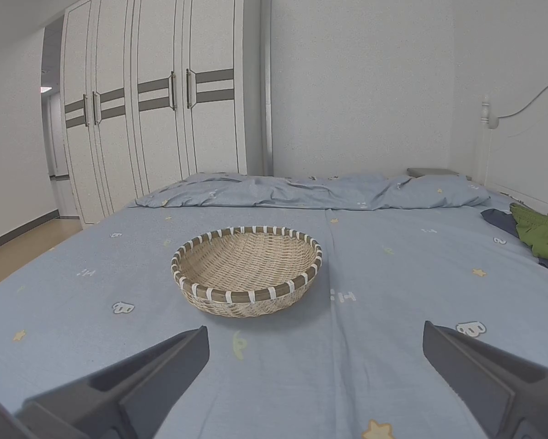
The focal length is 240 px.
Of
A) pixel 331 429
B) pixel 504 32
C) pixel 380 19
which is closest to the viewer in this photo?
pixel 331 429

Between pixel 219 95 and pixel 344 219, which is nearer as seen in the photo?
pixel 344 219

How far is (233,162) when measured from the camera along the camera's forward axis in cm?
145.7

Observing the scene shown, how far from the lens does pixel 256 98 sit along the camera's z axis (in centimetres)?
162.2

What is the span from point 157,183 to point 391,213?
1473 mm

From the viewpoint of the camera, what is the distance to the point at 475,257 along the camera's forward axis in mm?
454

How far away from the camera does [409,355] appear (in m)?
0.266

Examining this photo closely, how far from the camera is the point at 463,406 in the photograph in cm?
17.4

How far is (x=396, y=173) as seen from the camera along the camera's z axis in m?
1.752

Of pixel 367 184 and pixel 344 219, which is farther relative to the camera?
pixel 367 184

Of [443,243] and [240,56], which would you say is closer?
[443,243]

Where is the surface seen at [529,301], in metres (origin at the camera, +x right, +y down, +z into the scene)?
(0.480, 0.167, 0.278)

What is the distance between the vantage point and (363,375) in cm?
25.4

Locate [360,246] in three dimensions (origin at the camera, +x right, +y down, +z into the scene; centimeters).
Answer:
(21.9, 7.0, 57.6)

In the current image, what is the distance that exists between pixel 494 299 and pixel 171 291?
2.073 ft

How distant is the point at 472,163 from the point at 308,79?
4.587ft

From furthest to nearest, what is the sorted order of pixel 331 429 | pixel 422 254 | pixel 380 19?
pixel 380 19 > pixel 422 254 > pixel 331 429

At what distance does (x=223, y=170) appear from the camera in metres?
1.482

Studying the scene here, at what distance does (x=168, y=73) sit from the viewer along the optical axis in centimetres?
130.2

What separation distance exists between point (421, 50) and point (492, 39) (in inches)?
24.50

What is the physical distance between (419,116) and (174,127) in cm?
183.4

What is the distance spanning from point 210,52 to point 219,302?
145.8 cm

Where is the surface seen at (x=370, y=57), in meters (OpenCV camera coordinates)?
(0.707, -1.261, 1.508)
